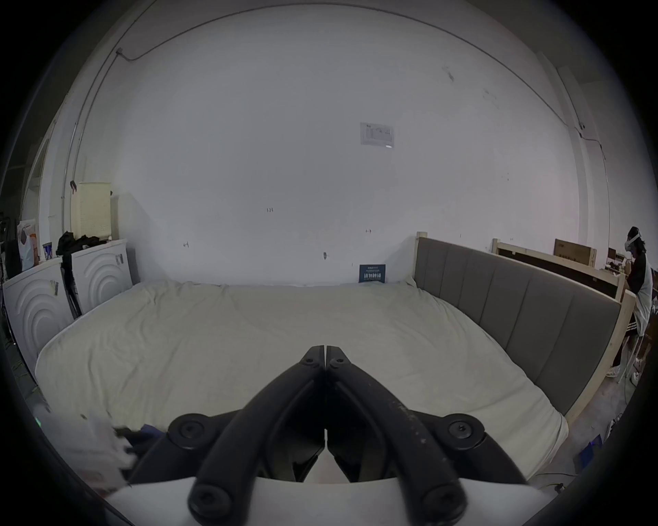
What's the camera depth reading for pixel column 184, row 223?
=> Roughly 109.7 centimetres
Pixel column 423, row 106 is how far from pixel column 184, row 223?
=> Roughly 191.3 centimetres
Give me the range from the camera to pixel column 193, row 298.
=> Roughly 87.3 centimetres
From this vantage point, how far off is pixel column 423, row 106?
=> Roughly 101.0 centimetres
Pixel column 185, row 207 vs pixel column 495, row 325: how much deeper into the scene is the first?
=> Roughly 58.8 centimetres
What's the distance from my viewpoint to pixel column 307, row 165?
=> Roughly 108.7 centimetres
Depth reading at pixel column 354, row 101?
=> Roughly 99.5 centimetres
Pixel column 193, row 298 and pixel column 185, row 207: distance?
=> Roughly 67.0 centimetres
